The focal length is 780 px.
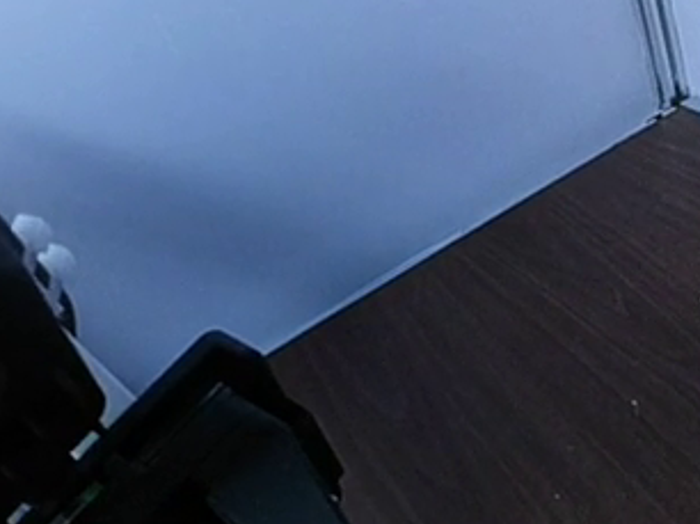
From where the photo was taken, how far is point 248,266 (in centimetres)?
74.6

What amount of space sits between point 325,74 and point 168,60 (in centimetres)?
14.4

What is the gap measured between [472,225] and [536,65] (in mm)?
181

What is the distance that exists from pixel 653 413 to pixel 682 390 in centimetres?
2.8

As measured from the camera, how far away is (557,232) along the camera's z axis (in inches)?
27.25

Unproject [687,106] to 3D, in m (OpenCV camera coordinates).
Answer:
(0.360, -0.171, 0.771)

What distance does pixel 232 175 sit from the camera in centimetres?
70.0

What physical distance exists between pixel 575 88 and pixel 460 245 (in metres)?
0.23

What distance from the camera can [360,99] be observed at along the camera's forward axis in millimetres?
714

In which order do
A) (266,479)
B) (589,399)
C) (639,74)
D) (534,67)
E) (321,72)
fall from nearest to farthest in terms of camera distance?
(266,479) < (589,399) < (321,72) < (534,67) < (639,74)

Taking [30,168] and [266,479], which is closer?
[266,479]

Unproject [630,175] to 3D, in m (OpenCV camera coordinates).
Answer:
(0.269, -0.086, 0.712)

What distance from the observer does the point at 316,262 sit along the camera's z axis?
77.2cm

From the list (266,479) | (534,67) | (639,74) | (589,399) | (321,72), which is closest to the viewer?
(266,479)

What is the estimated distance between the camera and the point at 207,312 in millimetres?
752

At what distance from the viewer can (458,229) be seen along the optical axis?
0.81 metres

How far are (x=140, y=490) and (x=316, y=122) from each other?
0.59 metres

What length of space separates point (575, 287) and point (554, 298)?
0.80 inches

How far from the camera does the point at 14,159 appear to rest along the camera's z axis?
62.0 cm

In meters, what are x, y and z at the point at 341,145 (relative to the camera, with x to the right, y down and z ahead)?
(-0.008, -0.110, 0.727)

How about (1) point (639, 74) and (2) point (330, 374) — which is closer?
(2) point (330, 374)

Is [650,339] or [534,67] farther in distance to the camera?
[534,67]

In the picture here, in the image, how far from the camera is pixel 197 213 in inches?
27.69
